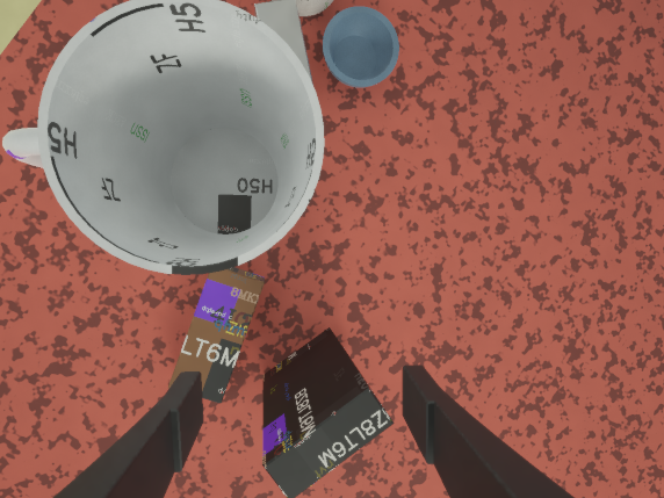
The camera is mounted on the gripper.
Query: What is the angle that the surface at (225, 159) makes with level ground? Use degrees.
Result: 0 deg.
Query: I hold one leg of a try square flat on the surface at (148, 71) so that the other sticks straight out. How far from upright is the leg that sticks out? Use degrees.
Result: 86 deg.
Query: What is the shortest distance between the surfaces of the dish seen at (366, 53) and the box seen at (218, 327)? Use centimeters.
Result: 14.0 cm.
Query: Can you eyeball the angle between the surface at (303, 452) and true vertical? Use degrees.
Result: 90 deg.
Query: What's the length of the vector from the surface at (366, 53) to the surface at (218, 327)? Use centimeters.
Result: 21.1 cm.
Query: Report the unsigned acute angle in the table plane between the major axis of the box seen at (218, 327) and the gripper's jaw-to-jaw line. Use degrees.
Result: 69 deg.
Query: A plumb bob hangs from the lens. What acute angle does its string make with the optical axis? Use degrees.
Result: 12 deg.
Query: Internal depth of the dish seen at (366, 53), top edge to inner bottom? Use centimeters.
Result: 1.6 cm.
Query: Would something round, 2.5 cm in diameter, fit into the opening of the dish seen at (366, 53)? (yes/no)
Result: Yes.
